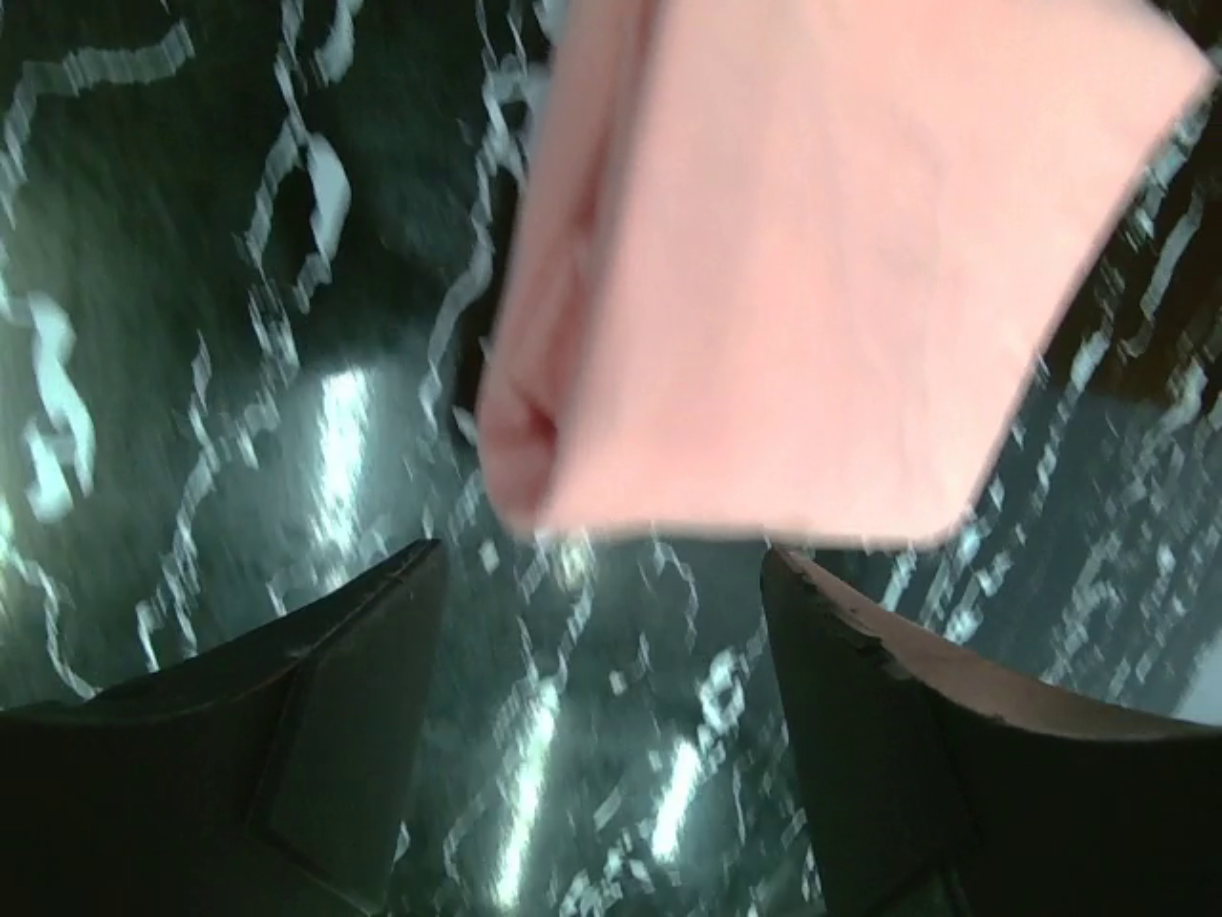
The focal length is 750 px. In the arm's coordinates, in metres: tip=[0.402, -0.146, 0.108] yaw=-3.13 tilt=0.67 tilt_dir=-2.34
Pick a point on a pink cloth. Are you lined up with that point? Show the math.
Pink cloth: pixel (812, 228)
Spot straight below the gripper: (452, 417)
Error right in the picture ~ 0.110 m
Error up in the picture ~ 0.054 m
Picture right, in the arm's axes = (cos(yaw), sin(yaw)) = (cos(-3.13), sin(-3.13)) = (-1.000, -0.012)
Picture up, in the arm's axes = (-sin(yaw), cos(yaw)) = (0.012, -1.000)
Move = error right * picture right + error up * picture up = 0.110 * (-1.000, -0.012) + 0.054 * (0.012, -1.000) = (-0.109, -0.055) m
Target = tip + move = (0.402, -0.146) + (-0.109, -0.055) = (0.293, -0.201) m
Length of the move = sqrt((-0.109)**2 + (-0.055)**2) = 0.122 m
Lined up (within 0.02 m)? 0.122 >= 0.02, so no
